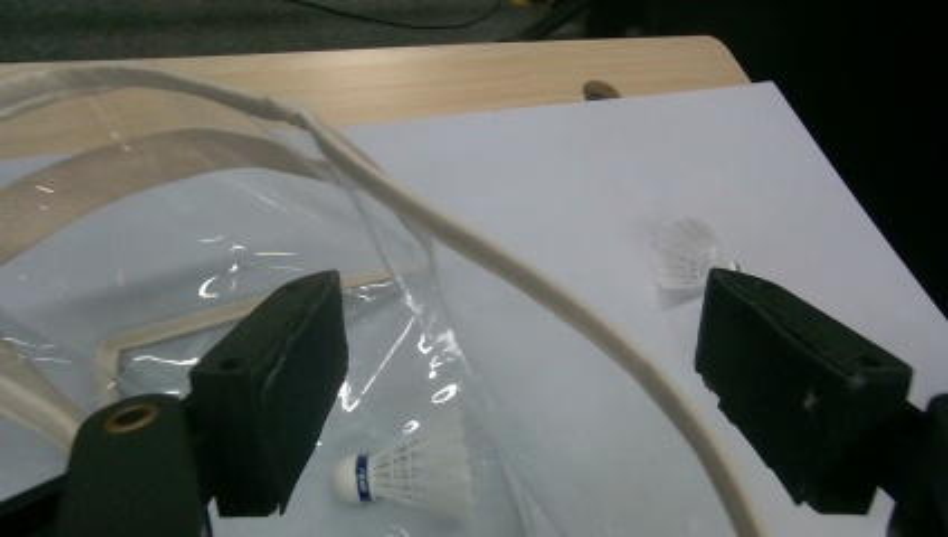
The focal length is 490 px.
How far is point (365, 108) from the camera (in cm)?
42.4
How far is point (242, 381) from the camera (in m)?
0.064
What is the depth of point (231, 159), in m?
0.229
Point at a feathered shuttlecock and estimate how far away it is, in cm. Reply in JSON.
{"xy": [416, 475], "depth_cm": 29.8}
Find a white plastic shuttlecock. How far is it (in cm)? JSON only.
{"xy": [689, 251], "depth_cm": 39.7}
